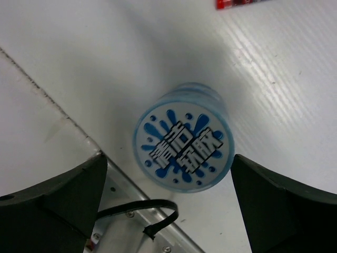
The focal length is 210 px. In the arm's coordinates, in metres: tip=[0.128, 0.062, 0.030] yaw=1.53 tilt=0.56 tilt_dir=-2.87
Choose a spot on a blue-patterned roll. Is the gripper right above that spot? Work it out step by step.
Blue-patterned roll: pixel (183, 140)
Spot straight below the gripper: (168, 159)
Offset right in the picture ≈ 0.012 m
Offset up in the picture ≈ 0.023 m
Picture right, in the arm's axes = (cos(yaw), sin(yaw)) = (cos(1.53), sin(1.53)) = (0.041, 0.999)
Picture up, in the arm's axes = (-sin(yaw), cos(yaw)) = (-0.999, 0.041)
Move = offset right * picture right + offset up * picture up = 0.012 * (0.041, 0.999) + 0.023 * (-0.999, 0.041) = (-0.022, 0.013) m
Goal = tip + move = (0.128, 0.062) + (-0.022, 0.013) = (0.106, 0.075) m
Distance to move = sqrt((-0.022)^2 + 0.013^2) = 0.026 m
Lined up (within 0.02 m)? 0.026 >= 0.02, so no
